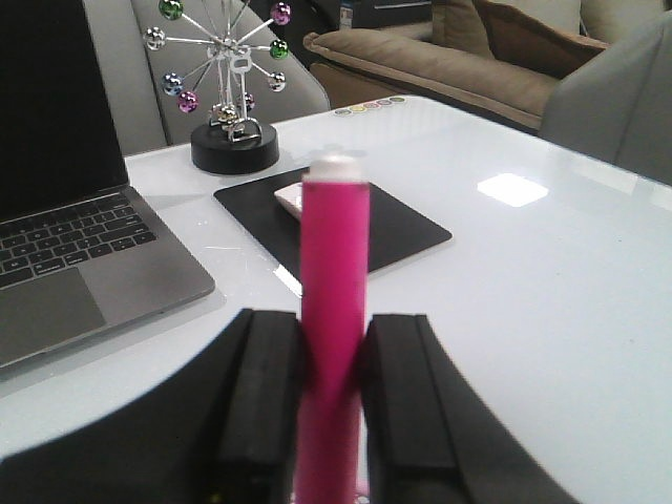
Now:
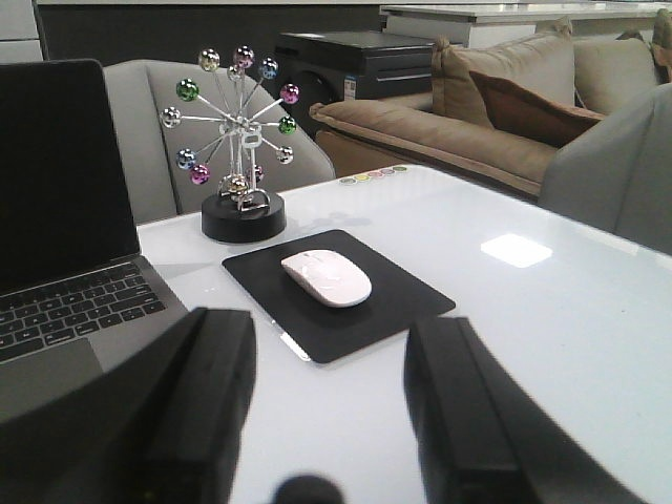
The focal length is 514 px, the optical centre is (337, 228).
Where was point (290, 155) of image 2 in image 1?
[282, 82]
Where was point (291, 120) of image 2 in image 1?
[283, 43]
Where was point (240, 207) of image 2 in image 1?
[231, 137]
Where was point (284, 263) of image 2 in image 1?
[277, 194]
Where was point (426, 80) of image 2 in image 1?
[426, 8]
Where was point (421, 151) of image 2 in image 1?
[419, 84]
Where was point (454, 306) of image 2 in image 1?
[450, 236]
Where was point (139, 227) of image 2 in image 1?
[126, 158]
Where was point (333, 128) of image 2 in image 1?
[328, 60]
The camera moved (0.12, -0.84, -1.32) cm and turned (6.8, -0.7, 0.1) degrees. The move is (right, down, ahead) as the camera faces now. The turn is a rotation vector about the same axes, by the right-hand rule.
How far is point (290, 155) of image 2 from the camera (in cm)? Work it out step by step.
Match in image 1: (282, 82)
Lens distortion: small
Without the rotation = (282, 82) rotated by (-6.8, 0.7, -0.1) degrees = (289, 146)
Parallax in y = 146 − 155 = -9 px, too small to triangulate
Depth ≈ 64.6 cm
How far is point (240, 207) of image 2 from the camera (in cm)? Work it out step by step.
Match in image 1: (231, 137)
Lens distortion: small
Without the rotation = (231, 137) rotated by (-6.8, 0.7, -0.1) degrees = (239, 199)
Parallax in y = 199 − 207 = -8 px, too small to triangulate
Depth ≈ 61.4 cm
